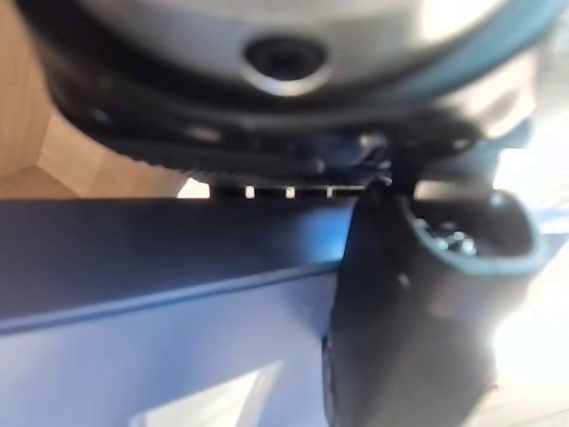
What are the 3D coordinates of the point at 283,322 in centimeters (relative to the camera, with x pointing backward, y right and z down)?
(-8.5, -0.4, 3.0)

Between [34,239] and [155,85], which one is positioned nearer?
[155,85]

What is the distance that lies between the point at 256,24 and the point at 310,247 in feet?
0.191

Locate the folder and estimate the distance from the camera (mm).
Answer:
(132, 302), 58 mm

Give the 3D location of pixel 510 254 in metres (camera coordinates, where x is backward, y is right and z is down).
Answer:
(-0.047, 0.038, 0.004)

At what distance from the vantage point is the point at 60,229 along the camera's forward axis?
6.9 centimetres

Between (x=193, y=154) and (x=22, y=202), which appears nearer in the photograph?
(x=193, y=154)

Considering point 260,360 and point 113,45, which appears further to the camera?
point 260,360

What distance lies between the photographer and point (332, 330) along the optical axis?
0.075 m

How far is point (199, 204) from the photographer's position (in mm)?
88

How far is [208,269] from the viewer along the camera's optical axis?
7.0cm

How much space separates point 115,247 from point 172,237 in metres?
0.013

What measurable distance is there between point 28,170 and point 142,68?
2.801 feet

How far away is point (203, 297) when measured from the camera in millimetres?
66

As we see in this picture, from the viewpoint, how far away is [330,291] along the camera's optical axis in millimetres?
85

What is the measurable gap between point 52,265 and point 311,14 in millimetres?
74

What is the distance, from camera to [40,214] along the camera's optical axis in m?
0.074

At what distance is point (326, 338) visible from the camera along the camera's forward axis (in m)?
0.093
